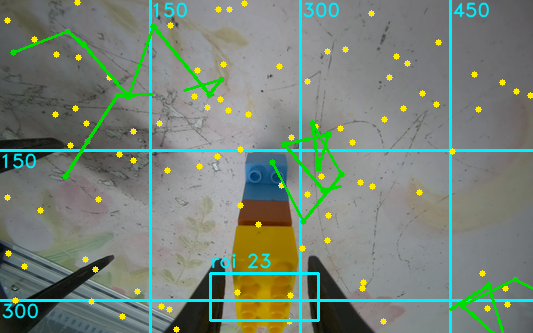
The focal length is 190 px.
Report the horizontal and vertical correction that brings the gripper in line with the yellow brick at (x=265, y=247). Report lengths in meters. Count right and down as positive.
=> 0.000, -0.011
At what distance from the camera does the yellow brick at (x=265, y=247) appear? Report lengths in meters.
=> 0.094
